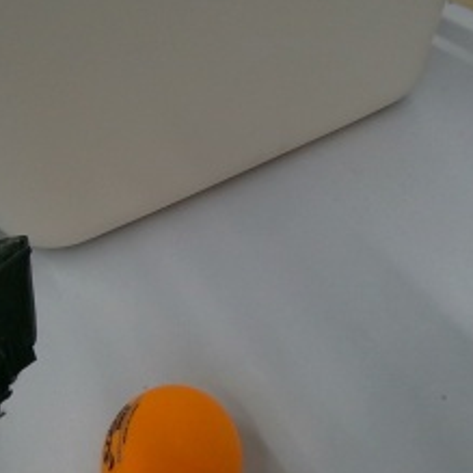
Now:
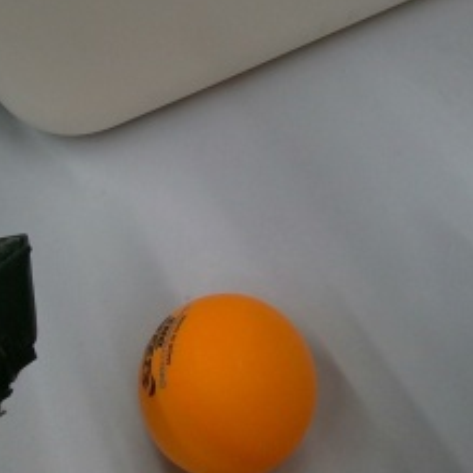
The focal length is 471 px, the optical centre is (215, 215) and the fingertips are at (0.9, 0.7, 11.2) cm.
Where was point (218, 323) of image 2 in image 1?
[164, 409]
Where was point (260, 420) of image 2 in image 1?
out of view
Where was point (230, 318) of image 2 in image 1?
[174, 405]
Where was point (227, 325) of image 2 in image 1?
[172, 410]
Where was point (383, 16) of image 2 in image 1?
[313, 144]
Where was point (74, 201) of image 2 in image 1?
[53, 305]
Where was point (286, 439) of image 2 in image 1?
out of view
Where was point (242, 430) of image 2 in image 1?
out of view
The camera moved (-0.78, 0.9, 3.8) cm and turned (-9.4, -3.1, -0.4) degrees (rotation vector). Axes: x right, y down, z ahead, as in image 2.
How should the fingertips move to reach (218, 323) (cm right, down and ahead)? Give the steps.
Match in image 1: (164, 409)
Lens distortion: small
Without the rotation = (164, 409) rotated by (9.4, 3.1, 0.4) degrees = (191, 323)
Parallax in x = 191 - 218 = -27 px
Pixels from centre = 191 - 215 = -24 px
Depth = (focal length * move right - pixels from centre * move ahead) / parallax = (471 * (-0.78) - (-24) * 3.8) / (-27) = (-367.38 - (-91.2)) / (-27) = -276.18 / (-27) = 10.2 cm
Right of the camera = (x - centre x) * depth / focal length = (218 - 215) * 10.2 / 471 = 0.1 cm
Down from the camera = (y - centre y) * depth / focal length = (323 - 215) * 10.2 / 471 = 2.3 cm
Offset = (right, down, depth) - fingertips = (0.1, 2.3, 10.2) - (0.9, 0.7, 11.2) = (-0.8, 1.6, -1.0) cm
If I closed now, would that point be between the fingertips? maybe
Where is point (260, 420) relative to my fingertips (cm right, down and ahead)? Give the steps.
Match in image 1: out of view, so can't triangulate
Depth: about 9.3 cm
Right of the camera = (x - centre x) * depth / focal length = (260 - 215) * 9.3 / 471 = 0.9 cm
Down from the camera = (y - centre y) * depth / focal length = (420 - 215) * 9.3 / 471 = 4.0 cm
Offset = (right, down, depth) - fingertips = (0.9, 4.0, 9.3) - (0.9, 0.7, 11.2) = (0.0, 3.3, -1.9) cm
If I closed now, would that point be between the fingertips? no
